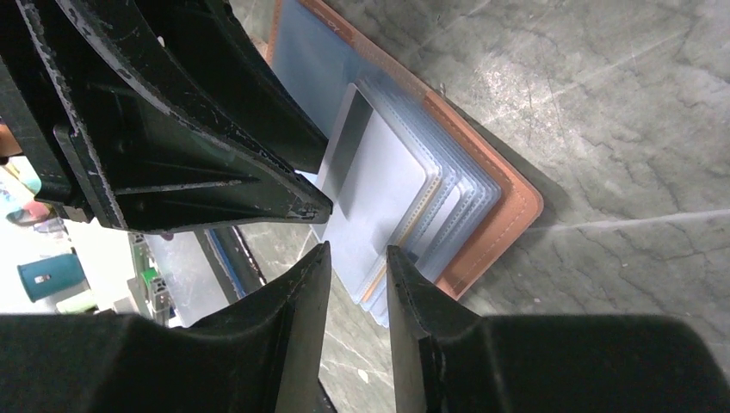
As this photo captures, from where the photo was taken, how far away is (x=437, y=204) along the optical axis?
126 mm

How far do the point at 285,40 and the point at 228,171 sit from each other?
0.08m

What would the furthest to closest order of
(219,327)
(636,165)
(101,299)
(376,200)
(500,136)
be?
(101,299)
(376,200)
(500,136)
(636,165)
(219,327)

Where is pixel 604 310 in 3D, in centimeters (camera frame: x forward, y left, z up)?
(11.4, -7.1, -3.2)

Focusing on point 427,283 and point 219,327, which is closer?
point 219,327

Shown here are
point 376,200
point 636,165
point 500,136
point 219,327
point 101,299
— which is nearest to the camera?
point 219,327

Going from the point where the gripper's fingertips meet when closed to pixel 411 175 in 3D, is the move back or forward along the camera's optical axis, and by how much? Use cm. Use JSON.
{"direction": "back", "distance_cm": 1.9}

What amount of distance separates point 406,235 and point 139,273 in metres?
0.94

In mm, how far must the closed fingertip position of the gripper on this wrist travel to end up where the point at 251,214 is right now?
48

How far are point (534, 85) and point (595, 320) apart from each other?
0.09 meters

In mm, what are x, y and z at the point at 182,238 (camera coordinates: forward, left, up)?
(502, 255, -46)

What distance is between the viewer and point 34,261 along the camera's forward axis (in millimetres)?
2246

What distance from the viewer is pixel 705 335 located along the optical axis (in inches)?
3.79

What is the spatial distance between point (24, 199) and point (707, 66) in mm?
3404

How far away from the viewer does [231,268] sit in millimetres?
383

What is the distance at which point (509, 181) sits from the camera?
11.8 centimetres

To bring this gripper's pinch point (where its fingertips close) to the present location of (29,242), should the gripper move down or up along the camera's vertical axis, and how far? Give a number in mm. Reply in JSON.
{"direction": "down", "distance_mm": 232}

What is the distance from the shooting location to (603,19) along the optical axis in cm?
9.3

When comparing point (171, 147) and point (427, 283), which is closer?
point (427, 283)

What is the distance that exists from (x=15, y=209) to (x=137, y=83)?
3.37m

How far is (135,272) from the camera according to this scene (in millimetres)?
890

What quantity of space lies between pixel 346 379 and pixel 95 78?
0.23m

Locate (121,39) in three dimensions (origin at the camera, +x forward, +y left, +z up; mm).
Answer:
(96, 65, 43)

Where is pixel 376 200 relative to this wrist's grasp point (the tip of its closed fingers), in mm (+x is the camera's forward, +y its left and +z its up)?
(2, -8, 21)

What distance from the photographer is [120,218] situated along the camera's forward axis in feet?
0.45

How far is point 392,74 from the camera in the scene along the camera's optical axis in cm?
14.6

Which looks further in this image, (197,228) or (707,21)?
(197,228)
